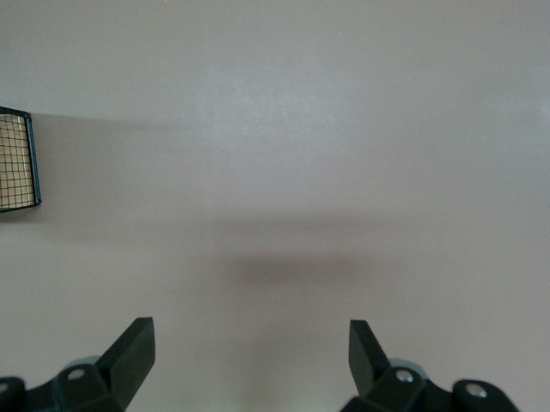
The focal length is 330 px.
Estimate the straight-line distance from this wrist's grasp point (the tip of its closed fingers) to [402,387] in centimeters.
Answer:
8.1

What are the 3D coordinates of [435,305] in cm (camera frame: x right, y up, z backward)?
(28.4, -17.6, -59.5)

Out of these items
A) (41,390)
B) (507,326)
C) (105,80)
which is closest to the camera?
(41,390)

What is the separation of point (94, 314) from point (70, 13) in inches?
20.19

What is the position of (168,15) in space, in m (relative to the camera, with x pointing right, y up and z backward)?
(-0.173, 0.306, -0.525)

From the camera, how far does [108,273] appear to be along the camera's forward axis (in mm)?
592

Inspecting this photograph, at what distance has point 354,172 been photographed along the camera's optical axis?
0.560 m

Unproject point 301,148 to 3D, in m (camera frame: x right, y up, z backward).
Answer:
(0.040, 0.099, -0.555)

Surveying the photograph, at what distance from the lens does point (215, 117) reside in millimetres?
549

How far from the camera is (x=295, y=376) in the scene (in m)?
0.620

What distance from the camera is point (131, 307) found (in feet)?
1.974

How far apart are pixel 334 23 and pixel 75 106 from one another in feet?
1.464

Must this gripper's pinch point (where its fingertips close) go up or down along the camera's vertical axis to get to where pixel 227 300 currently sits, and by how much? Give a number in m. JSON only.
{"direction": "down", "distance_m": 0.109}

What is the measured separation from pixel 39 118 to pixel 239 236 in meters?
0.391

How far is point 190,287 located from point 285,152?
0.959 feet

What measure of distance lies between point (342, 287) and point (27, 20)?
2.235 ft

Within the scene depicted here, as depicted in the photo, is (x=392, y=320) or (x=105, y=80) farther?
(x=392, y=320)

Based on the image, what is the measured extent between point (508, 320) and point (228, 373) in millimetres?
523

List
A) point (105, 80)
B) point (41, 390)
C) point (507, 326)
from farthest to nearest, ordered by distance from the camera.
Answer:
point (507, 326)
point (105, 80)
point (41, 390)

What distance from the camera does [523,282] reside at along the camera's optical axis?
0.587 m

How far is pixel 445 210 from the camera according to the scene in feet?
1.865

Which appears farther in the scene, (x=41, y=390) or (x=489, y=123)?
(x=489, y=123)

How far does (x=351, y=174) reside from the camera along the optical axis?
56.1 centimetres

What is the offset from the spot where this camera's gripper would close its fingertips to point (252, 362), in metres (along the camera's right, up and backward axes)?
(-0.036, -0.230, -0.452)

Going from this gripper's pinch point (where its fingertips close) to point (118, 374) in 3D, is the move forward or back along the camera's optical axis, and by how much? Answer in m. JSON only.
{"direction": "back", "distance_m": 0.047}

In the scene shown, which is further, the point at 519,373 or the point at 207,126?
the point at 519,373

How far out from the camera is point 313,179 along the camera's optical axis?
563 mm
